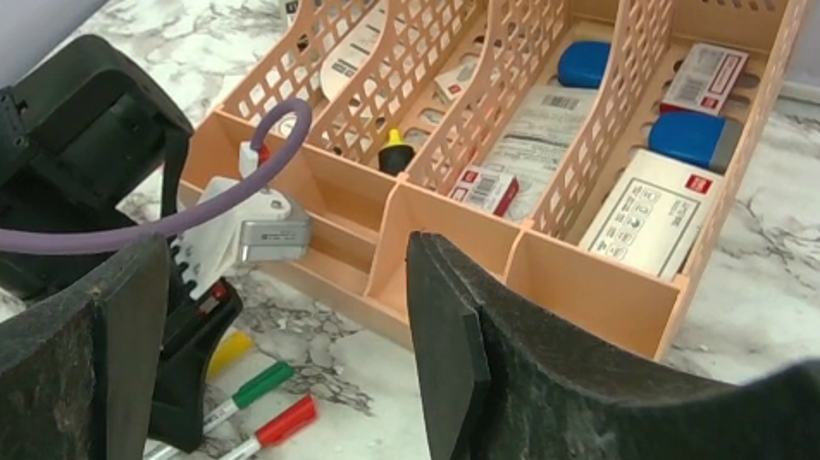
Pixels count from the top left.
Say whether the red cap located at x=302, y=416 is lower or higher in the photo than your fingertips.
Lower
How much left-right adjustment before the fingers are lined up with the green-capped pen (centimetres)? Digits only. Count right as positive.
-2
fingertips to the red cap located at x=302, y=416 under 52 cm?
Yes
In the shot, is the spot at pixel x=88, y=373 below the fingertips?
Yes
